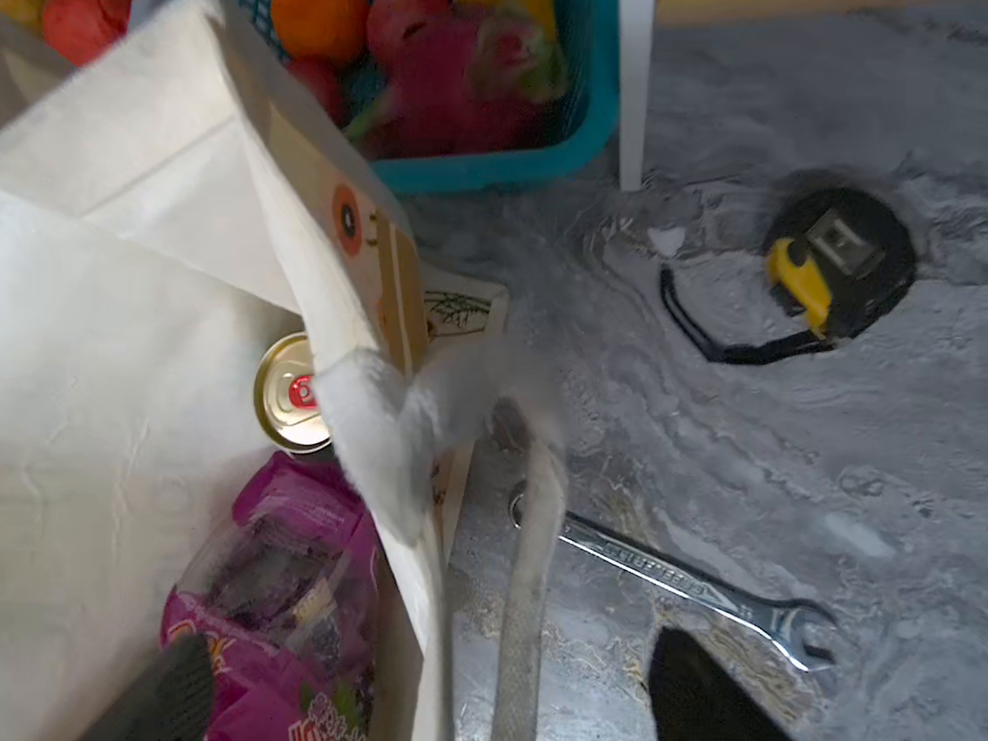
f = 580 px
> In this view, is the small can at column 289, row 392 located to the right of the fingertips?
no
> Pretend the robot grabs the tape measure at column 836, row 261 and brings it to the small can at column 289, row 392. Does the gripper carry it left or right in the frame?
left
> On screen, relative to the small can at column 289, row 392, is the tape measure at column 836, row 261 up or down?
up
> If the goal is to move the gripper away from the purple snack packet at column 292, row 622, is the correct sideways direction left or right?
right
